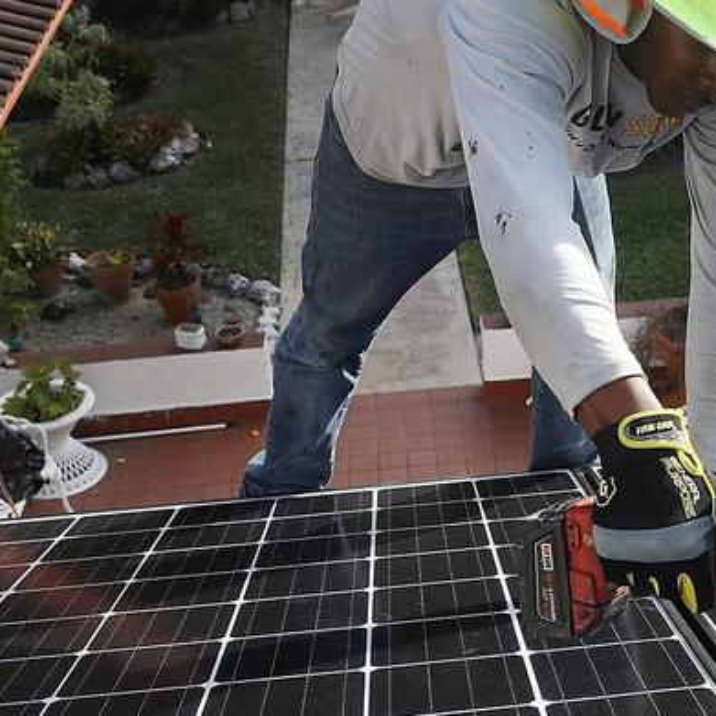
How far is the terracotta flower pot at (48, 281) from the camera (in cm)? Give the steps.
Endpoints: (48, 262), (48, 298)
Actual size ≈ 26.4 cm
Size in the image = 298 - 262 = 36 px
Focal length ≈ 1220 px
Depth = focal length × actual size / size in the image = 1220 × 26.4 / 36 = 894.7 cm
